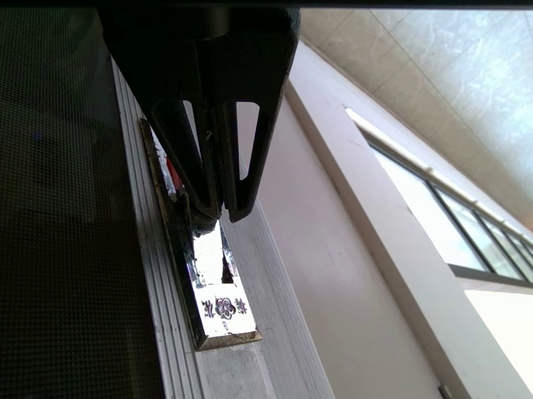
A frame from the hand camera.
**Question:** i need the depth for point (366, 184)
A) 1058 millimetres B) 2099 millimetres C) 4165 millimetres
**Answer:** A) 1058 millimetres

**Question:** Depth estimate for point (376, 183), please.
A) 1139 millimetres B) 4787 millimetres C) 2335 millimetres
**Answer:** A) 1139 millimetres

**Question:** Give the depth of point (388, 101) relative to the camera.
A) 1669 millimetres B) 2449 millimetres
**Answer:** B) 2449 millimetres

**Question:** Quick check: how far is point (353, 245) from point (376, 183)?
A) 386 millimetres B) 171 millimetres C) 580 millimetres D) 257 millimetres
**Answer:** A) 386 millimetres

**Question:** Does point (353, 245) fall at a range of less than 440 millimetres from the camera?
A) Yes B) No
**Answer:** B) No

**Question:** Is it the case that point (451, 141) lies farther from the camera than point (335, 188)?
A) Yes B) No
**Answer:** A) Yes

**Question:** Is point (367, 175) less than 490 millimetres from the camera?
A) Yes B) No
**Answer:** B) No

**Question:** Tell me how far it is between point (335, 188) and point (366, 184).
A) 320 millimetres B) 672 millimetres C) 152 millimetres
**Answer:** C) 152 millimetres

